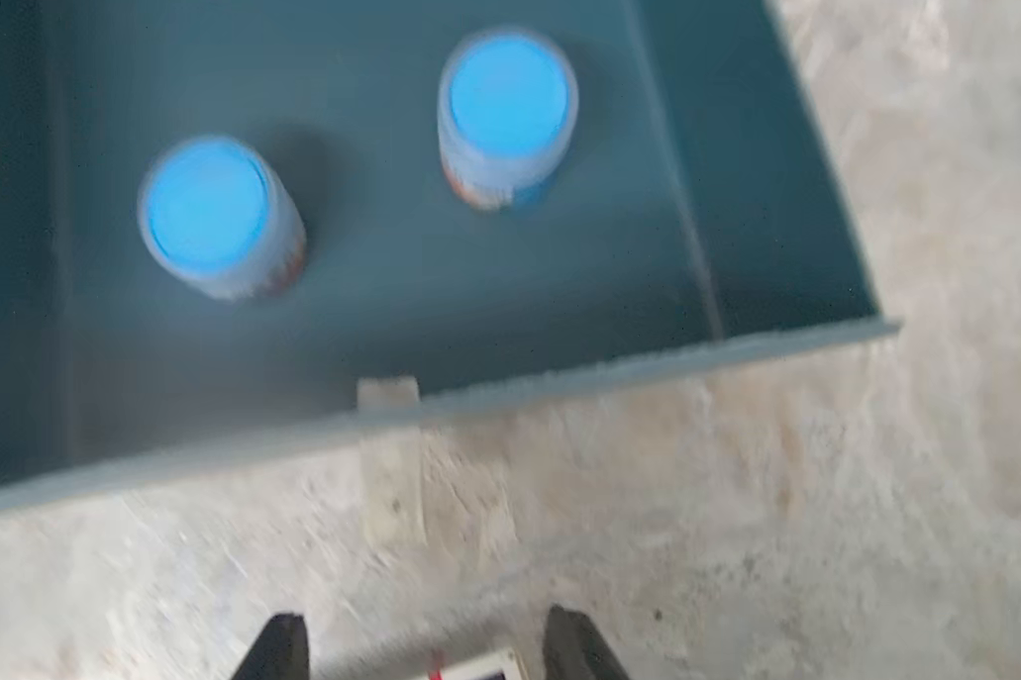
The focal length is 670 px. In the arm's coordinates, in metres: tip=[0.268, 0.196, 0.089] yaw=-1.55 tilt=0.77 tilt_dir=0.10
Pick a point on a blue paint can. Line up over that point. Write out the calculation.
Blue paint can: pixel (226, 237)
Spot straight below the gripper: (452, 567)
Gap right in the image ≈ -0.052 m
Gap up in the image ≈ 0.069 m
Image right, in the arm's axes = (cos(yaw), sin(yaw)) = (cos(-1.55), sin(-1.55)) = (0.021, -1.000)
Image up, in the arm's axes = (-sin(yaw), cos(yaw)) = (1.000, 0.021)
Move = gap right · image right + gap up · image up = -0.052 · (0.021, -1.000) + 0.069 · (1.000, 0.021) = (0.068, 0.053) m
Goal = tip + move = (0.268, 0.196) + (0.068, 0.053) = (0.336, 0.249) m
Distance to move = √(0.068² + 0.053²) = 0.086 m
Lined up already (within 0.02 m)? 0.086 ≥ 0.02, so no
